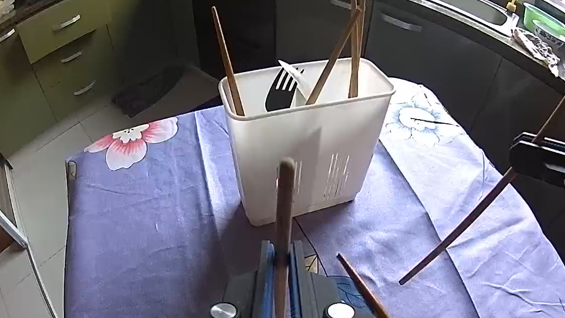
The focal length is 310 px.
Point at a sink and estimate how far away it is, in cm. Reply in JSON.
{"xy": [460, 0], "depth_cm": 91.3}
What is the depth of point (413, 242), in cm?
33.1
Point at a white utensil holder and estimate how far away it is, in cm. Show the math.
Position in the image: (308, 142)
Edges: (232, 154), (385, 114)
Span in pixels = √((385 − 232)² + (154 − 114)²) = 158 px
Actual span ≈ 13.9 cm
Depth = focal length × actual span / span in pixels = 310 × 13.9 / 158 = 27.3 cm
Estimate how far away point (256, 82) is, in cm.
27.3
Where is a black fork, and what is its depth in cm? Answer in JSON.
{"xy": [281, 90], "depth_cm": 28.2}
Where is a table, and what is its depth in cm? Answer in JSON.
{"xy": [140, 228], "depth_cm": 34.2}
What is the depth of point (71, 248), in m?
0.32
